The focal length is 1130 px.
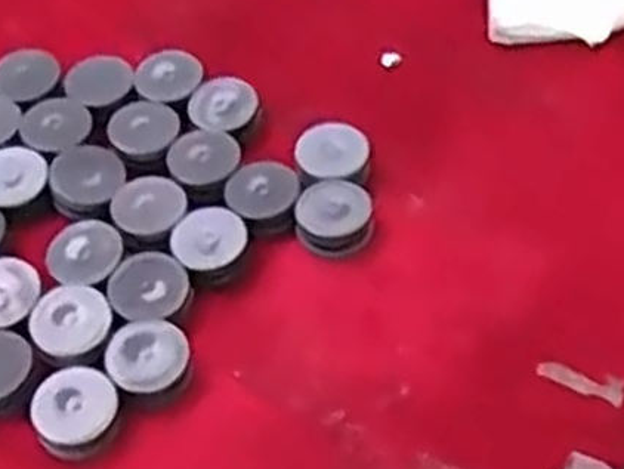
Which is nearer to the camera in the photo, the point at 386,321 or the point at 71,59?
the point at 386,321

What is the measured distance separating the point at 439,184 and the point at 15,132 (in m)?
0.201

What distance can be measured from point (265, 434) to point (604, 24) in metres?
0.272

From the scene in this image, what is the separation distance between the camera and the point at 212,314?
1.565ft

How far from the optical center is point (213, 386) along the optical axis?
0.455 meters

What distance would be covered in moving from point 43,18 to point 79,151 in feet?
0.306

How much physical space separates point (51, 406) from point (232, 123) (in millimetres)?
160

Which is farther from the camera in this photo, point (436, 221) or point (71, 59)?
point (71, 59)

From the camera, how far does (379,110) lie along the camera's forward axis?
0.549 m

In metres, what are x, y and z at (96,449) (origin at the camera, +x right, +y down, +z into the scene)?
(-0.083, 0.083, 0.440)

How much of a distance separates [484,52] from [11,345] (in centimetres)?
27.4

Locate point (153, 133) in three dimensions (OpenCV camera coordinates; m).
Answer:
(-0.074, -0.047, 0.530)

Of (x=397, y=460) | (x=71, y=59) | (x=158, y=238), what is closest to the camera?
(x=397, y=460)

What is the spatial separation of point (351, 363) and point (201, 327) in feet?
0.210

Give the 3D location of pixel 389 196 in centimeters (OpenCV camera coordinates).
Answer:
(3.6, -1.8, 51.5)

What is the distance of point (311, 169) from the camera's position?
1.668ft

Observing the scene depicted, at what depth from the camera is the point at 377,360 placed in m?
0.461

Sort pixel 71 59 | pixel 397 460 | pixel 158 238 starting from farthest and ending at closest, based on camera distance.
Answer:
pixel 71 59, pixel 158 238, pixel 397 460

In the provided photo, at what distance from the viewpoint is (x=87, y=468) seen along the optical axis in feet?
1.437

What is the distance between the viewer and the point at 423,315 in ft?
1.557

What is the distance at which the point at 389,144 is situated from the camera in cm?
53.4

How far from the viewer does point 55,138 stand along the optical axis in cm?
53.1
